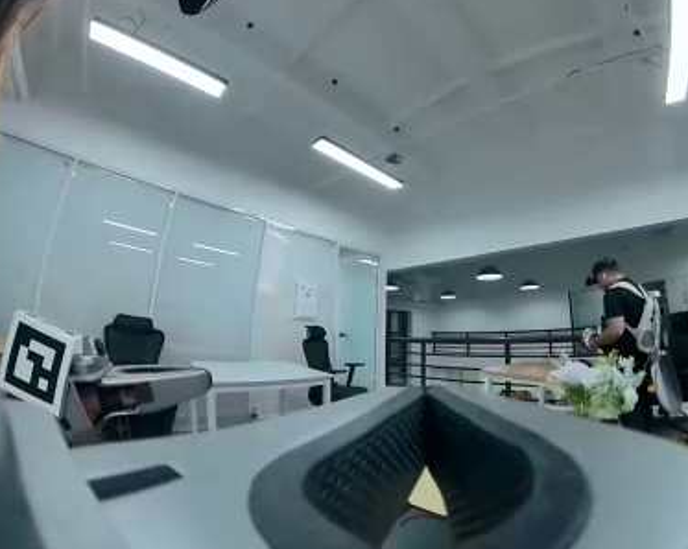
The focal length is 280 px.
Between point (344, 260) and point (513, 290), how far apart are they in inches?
150.73

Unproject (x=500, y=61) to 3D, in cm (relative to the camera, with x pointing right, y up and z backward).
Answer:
(140.4, 211.4, -197.6)

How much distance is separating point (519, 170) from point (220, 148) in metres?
3.801

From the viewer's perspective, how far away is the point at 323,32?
2108mm

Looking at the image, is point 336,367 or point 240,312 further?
point 336,367

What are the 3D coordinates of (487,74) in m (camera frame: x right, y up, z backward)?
(1.346, 2.063, -2.157)

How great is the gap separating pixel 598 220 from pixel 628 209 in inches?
14.16

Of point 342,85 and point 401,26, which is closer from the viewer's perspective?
point 401,26

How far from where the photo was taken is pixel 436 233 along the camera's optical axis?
3.964 metres

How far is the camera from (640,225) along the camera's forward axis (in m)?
1.783

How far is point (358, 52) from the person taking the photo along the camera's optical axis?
2.278 meters

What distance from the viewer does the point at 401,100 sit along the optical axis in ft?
9.229

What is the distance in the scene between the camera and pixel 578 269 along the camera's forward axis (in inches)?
171.80

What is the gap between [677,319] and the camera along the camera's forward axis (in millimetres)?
1311

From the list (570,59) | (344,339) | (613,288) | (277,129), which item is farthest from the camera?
(344,339)

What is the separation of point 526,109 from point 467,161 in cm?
126.4

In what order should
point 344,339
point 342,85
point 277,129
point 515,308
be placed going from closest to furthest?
point 342,85
point 277,129
point 344,339
point 515,308

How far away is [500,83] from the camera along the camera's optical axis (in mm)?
2210

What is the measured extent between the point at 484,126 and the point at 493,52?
42.12 inches

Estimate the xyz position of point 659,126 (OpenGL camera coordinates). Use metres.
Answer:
(3.420, 1.693, -1.561)

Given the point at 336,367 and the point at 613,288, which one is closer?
the point at 613,288

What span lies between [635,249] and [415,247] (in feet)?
16.712

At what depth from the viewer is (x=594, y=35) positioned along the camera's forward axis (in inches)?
50.15
